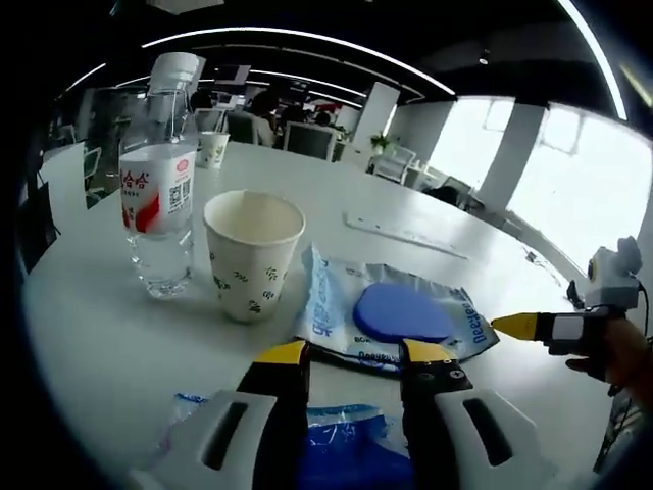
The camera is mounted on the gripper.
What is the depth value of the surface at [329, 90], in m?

4.809 meters

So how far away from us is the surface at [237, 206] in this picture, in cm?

14.2 centimeters

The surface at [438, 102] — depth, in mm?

3737 millimeters

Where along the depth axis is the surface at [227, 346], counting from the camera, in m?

0.122 meters

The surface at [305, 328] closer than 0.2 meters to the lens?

yes

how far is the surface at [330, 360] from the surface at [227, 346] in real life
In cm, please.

7.6 centimeters

